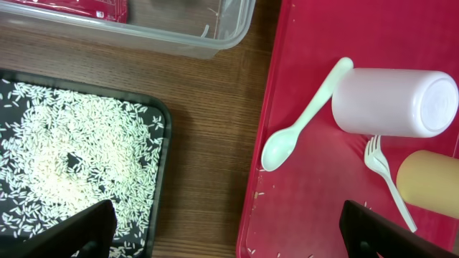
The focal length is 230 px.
[INFO] fingertip-to-red tray @ [391, 33] lateral offset: Right: 20 centimetres.
[INFO] fingertip-to-spoon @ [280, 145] lateral offset: Right: 6 centimetres.
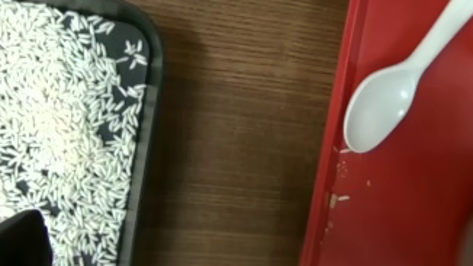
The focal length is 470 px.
[INFO] fingertip-to-red tray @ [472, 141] lateral offset: Right: 12 centimetres.
[INFO] fingertip-to-spoon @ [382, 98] lateral offset: Right: 6 centimetres.
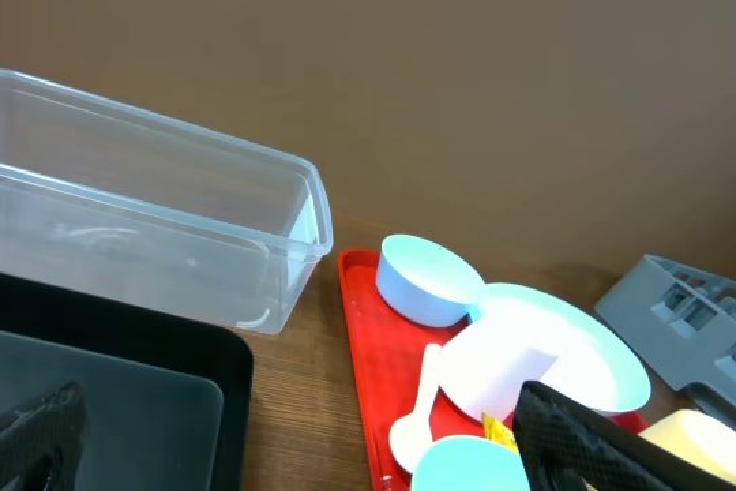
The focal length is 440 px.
[INFO] fingertip-to-light-blue bowl @ [465, 464] lateral offset: Right: 10 centimetres.
[INFO] fingertip-to-red tray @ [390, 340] lateral offset: Right: 8 centimetres.
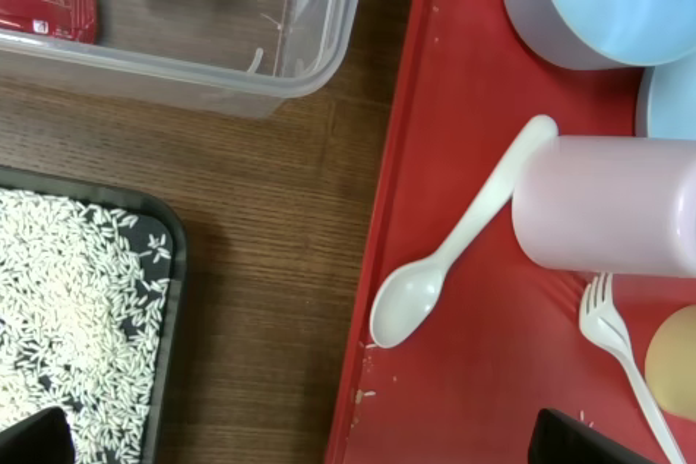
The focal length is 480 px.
[INFO] fingertip-to-red tray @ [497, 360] lateral offset: Right: 12 centimetres.
[INFO] fingertip-to-spoon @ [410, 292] lateral offset: Right: 6 centimetres.
